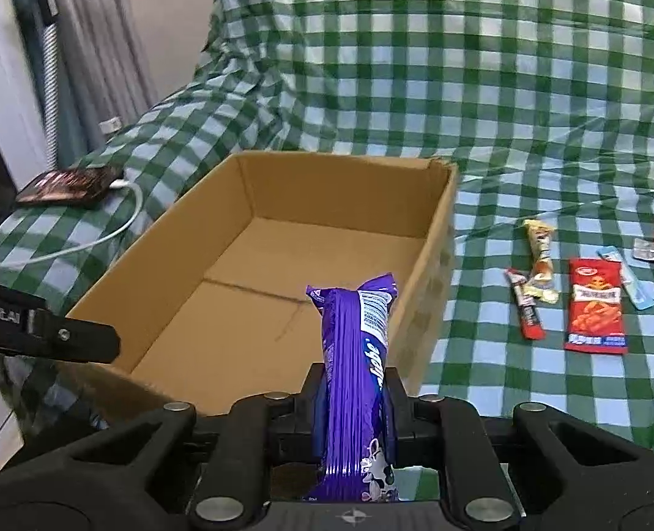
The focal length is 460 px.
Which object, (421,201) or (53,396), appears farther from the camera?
(421,201)

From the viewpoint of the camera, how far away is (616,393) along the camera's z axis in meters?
0.346

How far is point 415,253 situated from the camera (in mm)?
519

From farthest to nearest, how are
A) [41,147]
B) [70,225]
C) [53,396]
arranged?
[41,147] > [70,225] > [53,396]

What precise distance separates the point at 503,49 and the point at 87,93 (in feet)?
2.822

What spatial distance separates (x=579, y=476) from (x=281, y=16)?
845mm

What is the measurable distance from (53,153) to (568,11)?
1000 millimetres

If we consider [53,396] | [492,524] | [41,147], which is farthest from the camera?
[41,147]

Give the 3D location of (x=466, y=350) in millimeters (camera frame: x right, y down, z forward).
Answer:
(137, 84, 432)

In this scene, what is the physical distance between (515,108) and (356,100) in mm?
275

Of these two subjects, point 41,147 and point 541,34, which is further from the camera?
point 41,147

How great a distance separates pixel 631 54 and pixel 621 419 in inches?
22.92

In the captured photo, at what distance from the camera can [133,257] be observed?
17.33 inches

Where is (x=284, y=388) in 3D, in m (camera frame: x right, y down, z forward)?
(-0.039, 0.110, 0.399)

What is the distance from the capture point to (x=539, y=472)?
6.9 centimetres

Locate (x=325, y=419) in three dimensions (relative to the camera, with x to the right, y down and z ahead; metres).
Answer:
(-0.001, 0.038, 0.108)

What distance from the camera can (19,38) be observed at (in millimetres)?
843

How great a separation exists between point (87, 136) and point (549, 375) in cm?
103.3

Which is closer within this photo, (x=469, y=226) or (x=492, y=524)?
(x=492, y=524)

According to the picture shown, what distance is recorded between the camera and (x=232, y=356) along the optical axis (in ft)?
1.452

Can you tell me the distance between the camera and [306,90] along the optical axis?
78.2 cm

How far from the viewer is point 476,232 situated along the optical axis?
57.5 cm

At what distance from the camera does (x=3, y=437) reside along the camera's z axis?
95.2 centimetres
